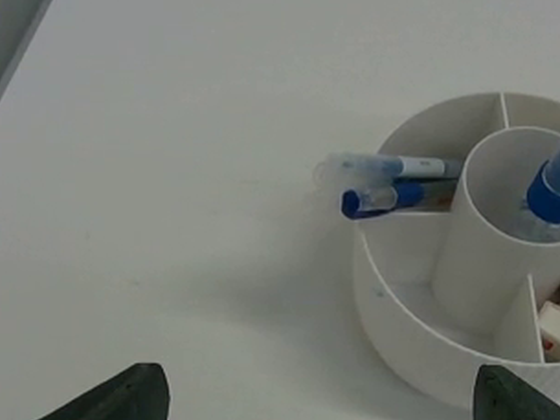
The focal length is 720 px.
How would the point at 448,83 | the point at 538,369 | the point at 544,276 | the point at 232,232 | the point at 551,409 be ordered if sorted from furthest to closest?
the point at 448,83
the point at 232,232
the point at 544,276
the point at 538,369
the point at 551,409

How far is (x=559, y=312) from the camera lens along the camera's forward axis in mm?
303

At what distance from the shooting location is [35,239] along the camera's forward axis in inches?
16.78

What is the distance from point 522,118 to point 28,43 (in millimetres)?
342

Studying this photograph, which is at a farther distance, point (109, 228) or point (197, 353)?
point (109, 228)

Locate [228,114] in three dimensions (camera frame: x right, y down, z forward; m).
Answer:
(-0.032, -0.060, 0.475)

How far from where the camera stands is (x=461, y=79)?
19.17 inches

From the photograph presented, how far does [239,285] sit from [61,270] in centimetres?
10.1

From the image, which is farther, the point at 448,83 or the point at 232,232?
the point at 448,83

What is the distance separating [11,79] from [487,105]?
31.2 cm

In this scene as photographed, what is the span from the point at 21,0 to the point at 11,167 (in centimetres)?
25.5

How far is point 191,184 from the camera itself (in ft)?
1.457

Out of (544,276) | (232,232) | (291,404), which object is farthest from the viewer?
(232,232)

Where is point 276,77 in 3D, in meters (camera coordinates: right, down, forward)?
(-0.001, -0.086, 0.492)

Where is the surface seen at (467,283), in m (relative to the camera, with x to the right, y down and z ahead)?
(0.088, 0.034, 0.330)

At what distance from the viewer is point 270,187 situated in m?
0.441

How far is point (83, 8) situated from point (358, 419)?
351mm

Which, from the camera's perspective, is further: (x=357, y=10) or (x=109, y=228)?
(x=357, y=10)

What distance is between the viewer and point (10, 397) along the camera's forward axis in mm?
372

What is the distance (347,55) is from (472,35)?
0.090 meters

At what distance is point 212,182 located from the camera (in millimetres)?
445

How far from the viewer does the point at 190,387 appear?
0.371m

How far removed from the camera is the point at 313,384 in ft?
1.212
